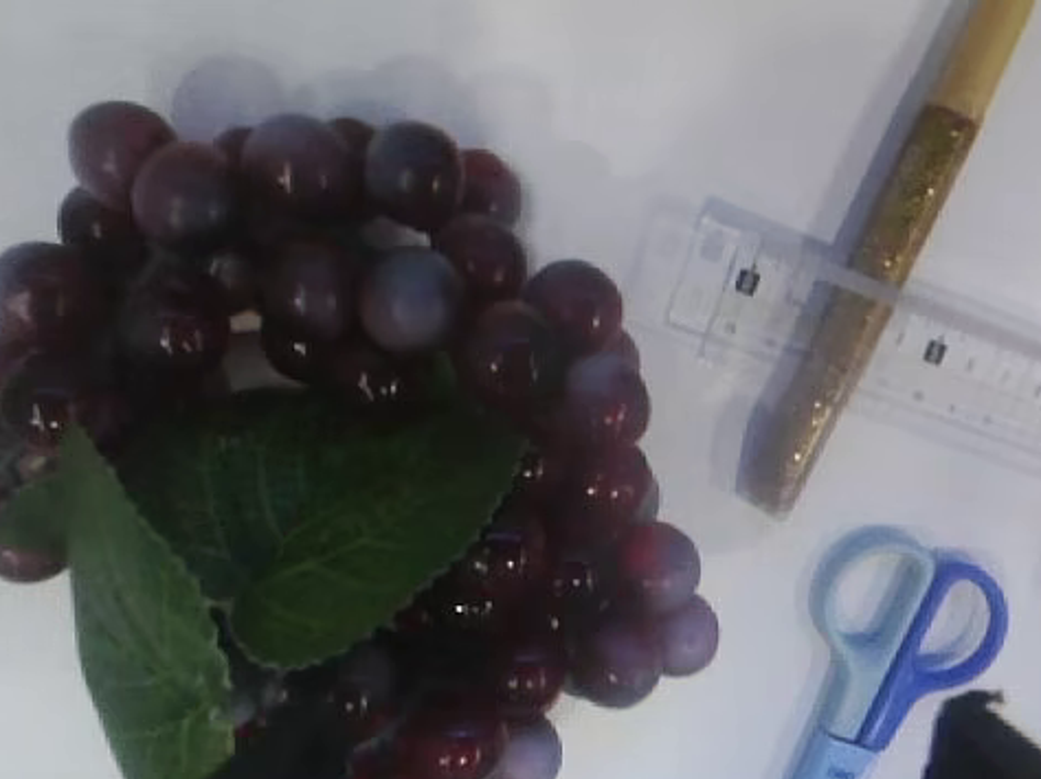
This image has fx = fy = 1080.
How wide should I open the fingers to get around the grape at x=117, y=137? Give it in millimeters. 14 mm
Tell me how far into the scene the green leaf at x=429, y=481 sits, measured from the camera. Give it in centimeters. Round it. 19 cm
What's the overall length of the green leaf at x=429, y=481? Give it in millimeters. 52 mm
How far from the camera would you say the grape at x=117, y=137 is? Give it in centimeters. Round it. 19 cm
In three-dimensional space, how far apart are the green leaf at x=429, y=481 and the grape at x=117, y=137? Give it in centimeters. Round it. 8 cm
